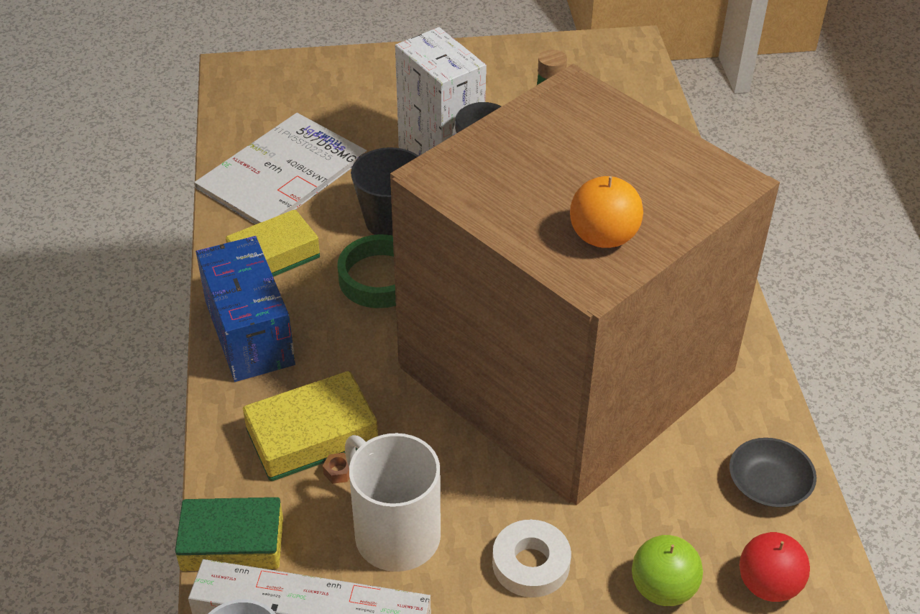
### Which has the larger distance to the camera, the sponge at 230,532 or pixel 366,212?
pixel 366,212

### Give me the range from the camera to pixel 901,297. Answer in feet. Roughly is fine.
Around 8 feet.

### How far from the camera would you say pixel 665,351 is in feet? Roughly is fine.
Approximately 4 feet.

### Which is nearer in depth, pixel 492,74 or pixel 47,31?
Pixel 492,74, by the look of it.

